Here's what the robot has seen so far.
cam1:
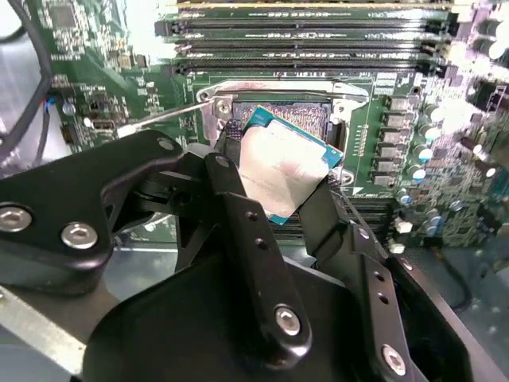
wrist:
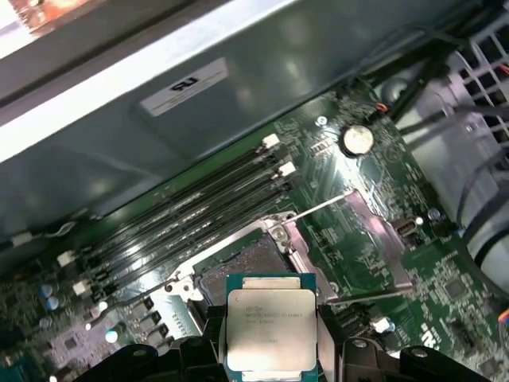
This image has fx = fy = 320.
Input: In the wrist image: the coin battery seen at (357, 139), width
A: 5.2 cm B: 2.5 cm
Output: B
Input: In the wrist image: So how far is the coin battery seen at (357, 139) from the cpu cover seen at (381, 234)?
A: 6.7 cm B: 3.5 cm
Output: A
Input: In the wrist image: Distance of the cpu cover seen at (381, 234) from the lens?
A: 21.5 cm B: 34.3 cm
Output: A
